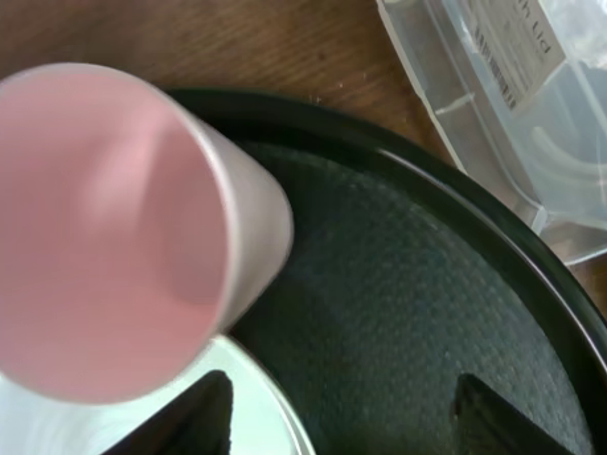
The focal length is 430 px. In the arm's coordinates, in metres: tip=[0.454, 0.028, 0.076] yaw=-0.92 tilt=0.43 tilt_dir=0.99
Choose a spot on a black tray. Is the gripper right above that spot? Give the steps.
Black tray: pixel (419, 295)
Going straight down, the gripper lands at: (369, 319)
Gap right in the image: about 0.020 m
Gap up in the image: about 0.010 m
Image right, in the arm's axes = (cos(yaw), sin(yaw)) = (cos(-0.92), sin(-0.92)) = (0.606, -0.796)
Image up, in the arm's axes = (-sin(yaw), cos(yaw)) = (0.796, 0.606)
Move = gap right * image right + gap up * image up = 0.020 * (0.606, -0.796) + 0.010 * (0.796, 0.606) = (0.020, -0.010) m
New position = tip + move = (0.454, 0.028) + (0.020, -0.010) = (0.474, 0.018) m
Distance to move = sqrt(0.020^2 + (-0.010)^2) = 0.022 m
Lined up (within 0.02 m)? 0.022 >= 0.02, so no
